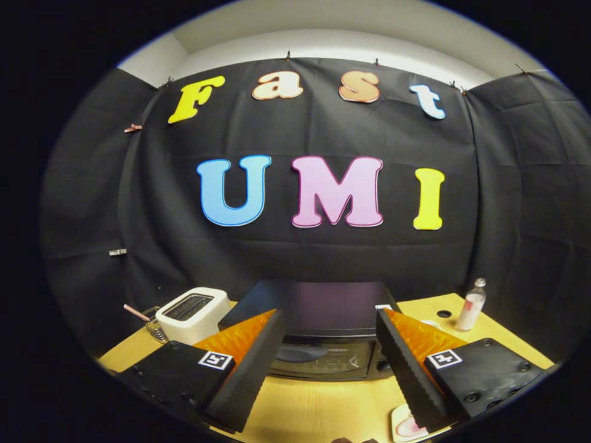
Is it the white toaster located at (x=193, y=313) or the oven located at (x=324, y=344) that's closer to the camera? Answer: The oven.
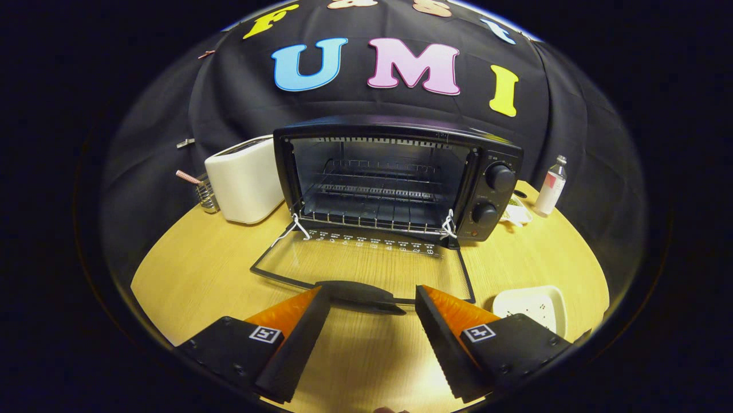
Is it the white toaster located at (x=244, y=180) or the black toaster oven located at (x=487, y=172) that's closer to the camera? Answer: The black toaster oven.
